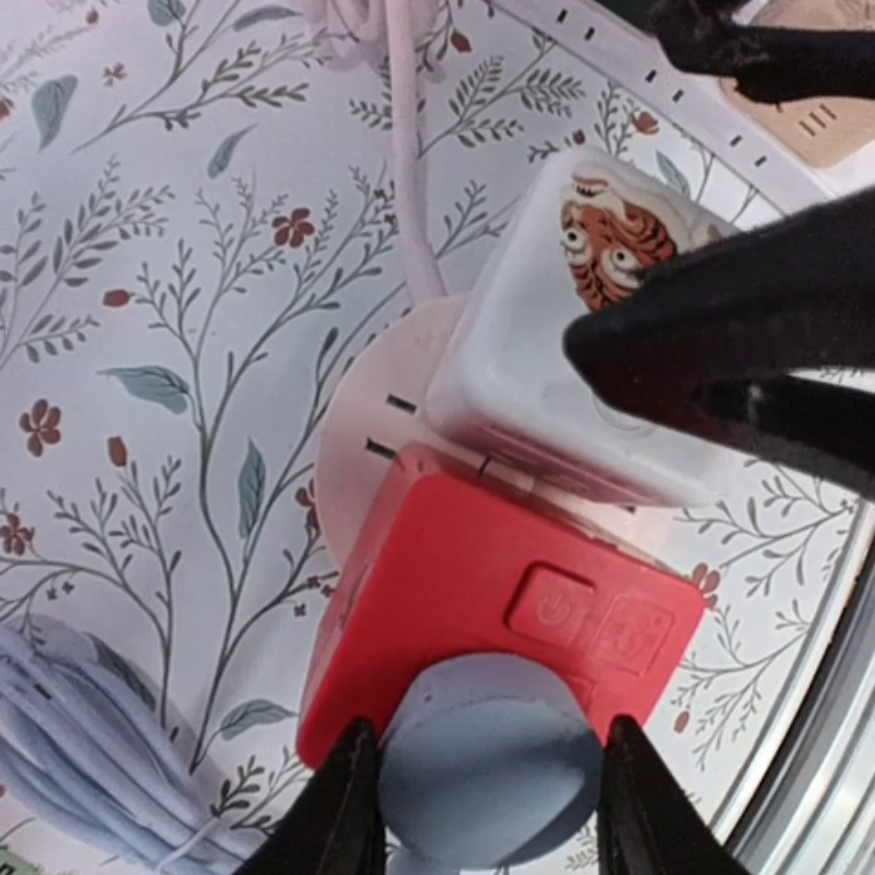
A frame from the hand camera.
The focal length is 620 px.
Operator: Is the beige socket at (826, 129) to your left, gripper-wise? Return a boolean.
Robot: false
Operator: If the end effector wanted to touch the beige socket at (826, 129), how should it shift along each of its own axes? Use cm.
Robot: right 12.4 / up 10.7 / forward 15.7
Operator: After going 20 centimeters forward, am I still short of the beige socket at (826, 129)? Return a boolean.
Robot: false
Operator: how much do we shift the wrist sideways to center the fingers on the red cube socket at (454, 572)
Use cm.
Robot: left 0.6
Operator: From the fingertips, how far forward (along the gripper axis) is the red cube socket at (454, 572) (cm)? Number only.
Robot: 1.7
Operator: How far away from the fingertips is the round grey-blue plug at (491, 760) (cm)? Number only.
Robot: 1.2
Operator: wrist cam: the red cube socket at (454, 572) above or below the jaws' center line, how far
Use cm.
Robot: up 2.5
